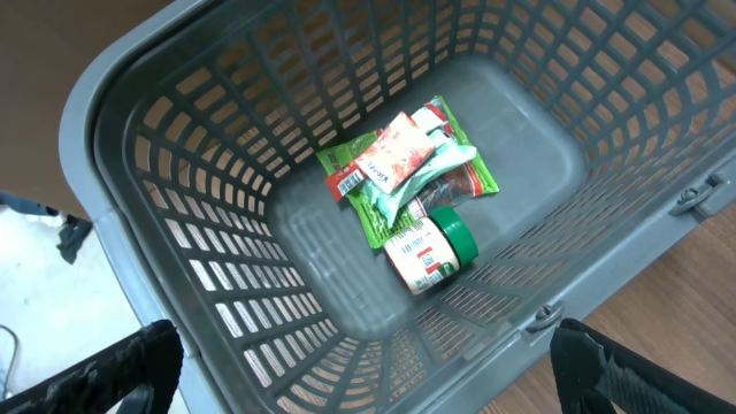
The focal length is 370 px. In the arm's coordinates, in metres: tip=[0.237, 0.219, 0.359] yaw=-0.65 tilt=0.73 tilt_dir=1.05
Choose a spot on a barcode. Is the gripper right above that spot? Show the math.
Barcode: at (353, 178)
Going straight down, the gripper lands at: (400, 316)
Gap right in the image: about -0.051 m
Gap up in the image: about 0.151 m
Image right, in the arm's axes = (cos(yaw), sin(yaw)) = (cos(-0.65), sin(-0.65)) = (0.796, -0.605)
Image up, in the arm's axes = (-sin(yaw), cos(yaw)) = (0.605, 0.796)
Move = gap right * image right + gap up * image up = -0.051 * (0.796, -0.605) + 0.151 * (0.605, 0.796) = (0.051, 0.151) m
Goal = tip + move = (0.237, 0.219) + (0.051, 0.151) = (0.288, 0.370) m
Length of the move = sqrt(0.051^2 + 0.151^2) = 0.159 m
Lined up (within 0.02 m)? 0.159 >= 0.02, so no
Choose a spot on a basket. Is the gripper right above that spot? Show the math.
Basket: at (587, 85)
Going straight down, the gripper lands at: (400, 316)
Gap right in the image: about 0.194 m
Gap up in the image: about 0.228 m
Image right, in the arm's axes = (cos(yaw), sin(yaw)) = (cos(-0.65), sin(-0.65)) = (0.796, -0.605)
Image up, in the arm's axes = (-sin(yaw), cos(yaw)) = (0.605, 0.796)
Move = gap right * image right + gap up * image up = 0.194 * (0.796, -0.605) + 0.228 * (0.605, 0.796) = (0.292, 0.064) m
Goal = tip + move = (0.237, 0.219) + (0.292, 0.064) = (0.529, 0.283) m
Length of the move = sqrt(0.292^2 + 0.064^2) = 0.299 m
Lined up (within 0.02 m)? 0.299 >= 0.02, so no
